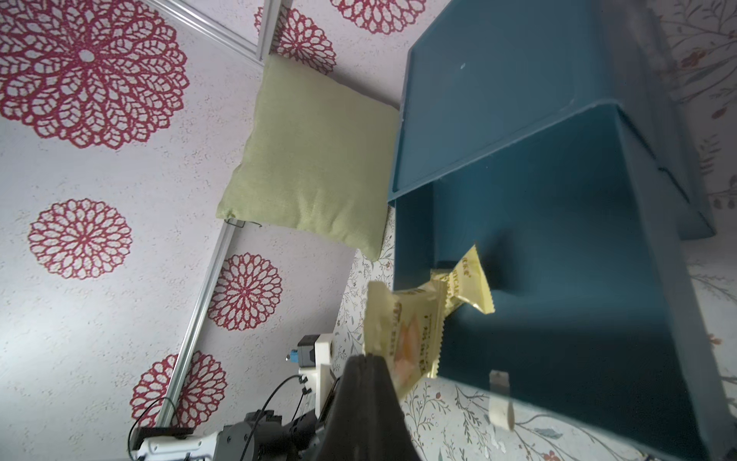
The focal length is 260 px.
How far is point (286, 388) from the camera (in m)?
0.82
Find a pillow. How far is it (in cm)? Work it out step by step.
Location: (313, 171)
Endpoints: (299, 229), (339, 84)
Apparent size = √((339 − 299)² + (229 − 84)²) = 150 px
Real size ≈ 36.0 cm
Depth = focal length × real size / apparent size = 260 × 36.0 / 150 = 62.4 cm
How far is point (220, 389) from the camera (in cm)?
73.1
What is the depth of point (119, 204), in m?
0.61
